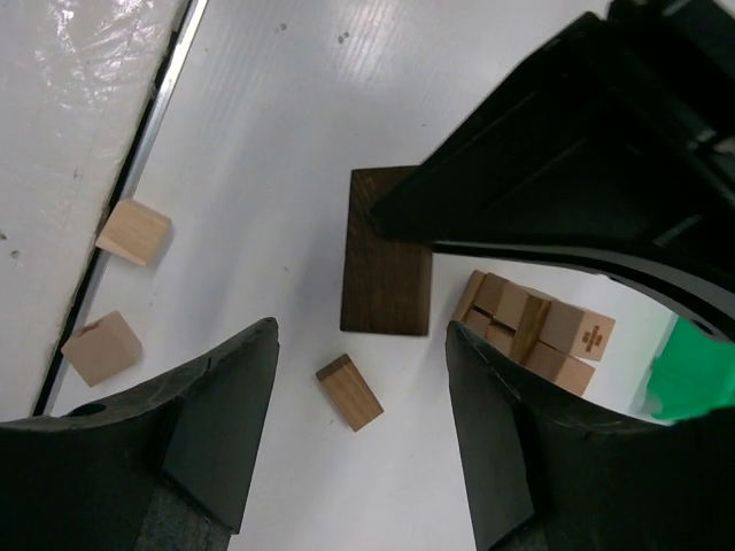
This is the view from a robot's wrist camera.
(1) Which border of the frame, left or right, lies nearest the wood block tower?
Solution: right
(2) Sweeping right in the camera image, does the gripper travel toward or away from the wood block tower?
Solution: toward
